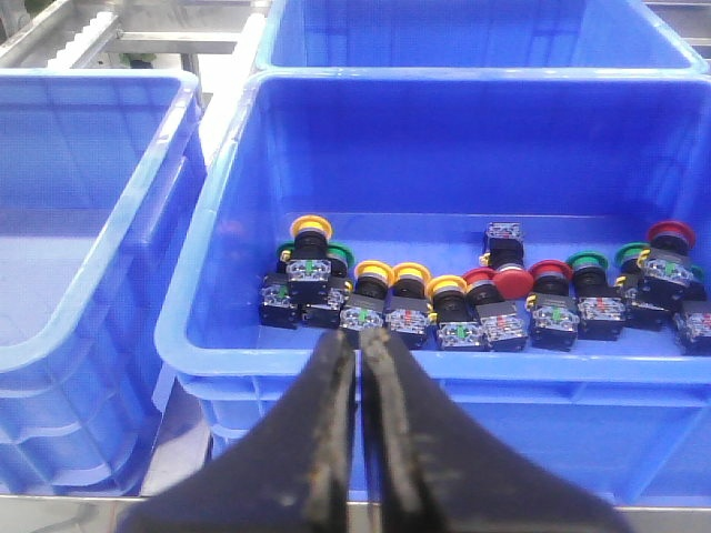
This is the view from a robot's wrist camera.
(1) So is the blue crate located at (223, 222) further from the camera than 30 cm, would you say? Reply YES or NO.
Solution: YES
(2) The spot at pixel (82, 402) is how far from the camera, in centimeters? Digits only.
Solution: 31.0
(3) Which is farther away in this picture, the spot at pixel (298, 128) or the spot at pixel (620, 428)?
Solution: spot at pixel (298, 128)
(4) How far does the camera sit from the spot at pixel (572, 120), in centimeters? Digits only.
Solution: 51.6
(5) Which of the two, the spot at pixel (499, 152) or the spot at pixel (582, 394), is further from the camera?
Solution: spot at pixel (499, 152)
